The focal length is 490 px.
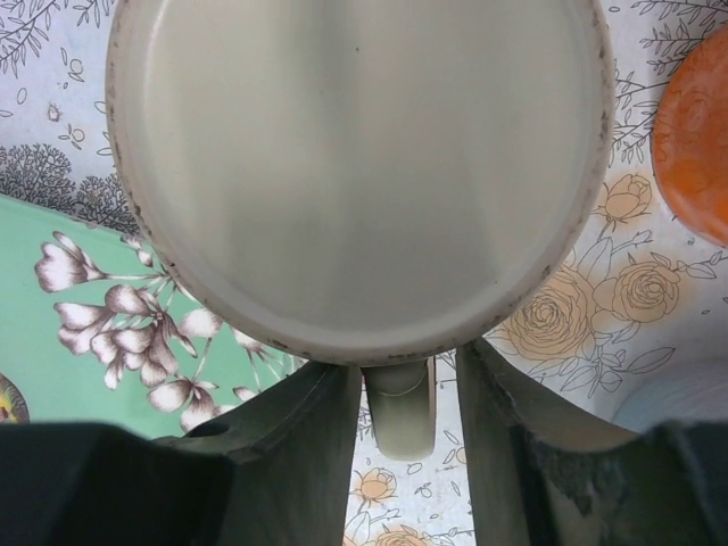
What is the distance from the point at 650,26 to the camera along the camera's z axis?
0.17m

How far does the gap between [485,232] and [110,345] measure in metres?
0.21

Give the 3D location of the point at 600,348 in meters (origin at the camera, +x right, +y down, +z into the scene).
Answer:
(0.101, 0.032, 0.201)

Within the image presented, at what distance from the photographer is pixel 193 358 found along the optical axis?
237mm

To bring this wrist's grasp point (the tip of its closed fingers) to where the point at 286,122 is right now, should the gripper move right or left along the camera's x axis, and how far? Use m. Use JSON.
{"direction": "left", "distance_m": 0.028}

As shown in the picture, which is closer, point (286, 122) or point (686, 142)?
point (286, 122)

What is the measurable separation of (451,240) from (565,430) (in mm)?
41

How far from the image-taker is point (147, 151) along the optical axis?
0.10 m

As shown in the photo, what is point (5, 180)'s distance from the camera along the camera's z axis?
0.791 feet

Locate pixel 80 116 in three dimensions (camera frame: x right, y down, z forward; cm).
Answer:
(-12.4, -6.8, 22.7)

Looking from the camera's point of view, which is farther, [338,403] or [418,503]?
[418,503]

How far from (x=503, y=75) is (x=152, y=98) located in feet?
0.22

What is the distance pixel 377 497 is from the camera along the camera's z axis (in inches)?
9.38

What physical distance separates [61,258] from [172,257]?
167 millimetres

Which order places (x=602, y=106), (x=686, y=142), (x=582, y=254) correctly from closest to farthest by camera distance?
(x=602, y=106) → (x=686, y=142) → (x=582, y=254)

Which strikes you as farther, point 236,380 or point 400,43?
point 236,380

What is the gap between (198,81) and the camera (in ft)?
0.32

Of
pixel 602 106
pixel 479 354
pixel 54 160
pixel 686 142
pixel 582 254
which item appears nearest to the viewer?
pixel 602 106

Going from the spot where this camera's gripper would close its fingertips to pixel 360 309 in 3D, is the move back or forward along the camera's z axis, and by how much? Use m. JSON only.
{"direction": "back", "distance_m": 0.048}

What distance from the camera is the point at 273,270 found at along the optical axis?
10.2cm

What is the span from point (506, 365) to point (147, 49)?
0.319ft

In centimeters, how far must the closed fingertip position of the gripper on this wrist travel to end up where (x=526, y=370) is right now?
8.7

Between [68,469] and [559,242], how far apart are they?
84 millimetres

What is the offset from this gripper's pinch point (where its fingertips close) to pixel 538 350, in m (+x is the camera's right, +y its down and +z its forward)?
(0.062, 0.014, 0.058)

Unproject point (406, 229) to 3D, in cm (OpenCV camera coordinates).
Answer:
(0.9, -0.9, 9.7)

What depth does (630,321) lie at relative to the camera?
0.644 ft

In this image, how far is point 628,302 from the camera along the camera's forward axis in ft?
0.64
